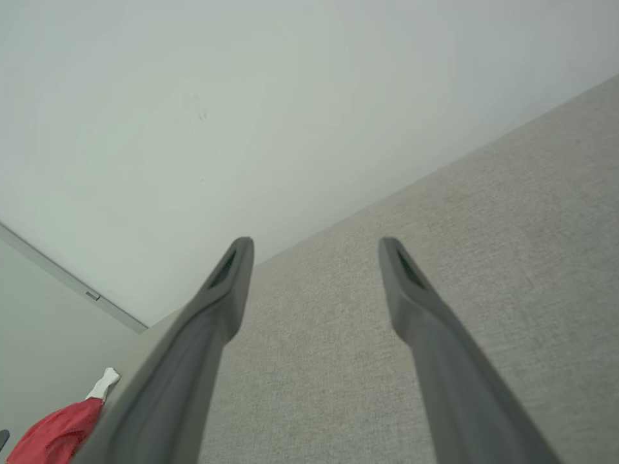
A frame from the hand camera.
Which sits in front relative to the camera, the spot at (422, 221) or the spot at (218, 442)? Reply in plain English.
Answer:
The spot at (218, 442) sits closer.
Kindly provide the distance between the spot at (341, 300) and the spot at (538, 370). Reply in plain English.
Answer:
The distance is about 0.18 m.
Estimate depth: the spot at (538, 370). Reply in plain English.
Answer:
Estimated at 0.18 m.
Report the depth value at the spot at (341, 300). Reply in plain English.
Answer:
Maybe 0.33 m.
